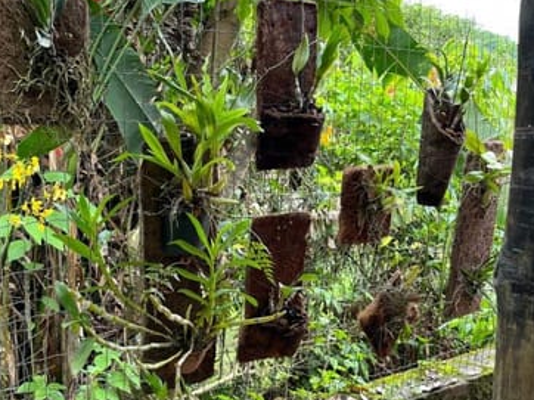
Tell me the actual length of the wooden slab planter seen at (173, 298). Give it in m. ~0.48 m
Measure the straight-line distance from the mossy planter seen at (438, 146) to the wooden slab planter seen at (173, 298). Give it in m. ~0.79 m
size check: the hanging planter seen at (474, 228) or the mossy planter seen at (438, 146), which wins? the hanging planter
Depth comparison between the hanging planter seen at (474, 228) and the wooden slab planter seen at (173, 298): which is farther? the hanging planter
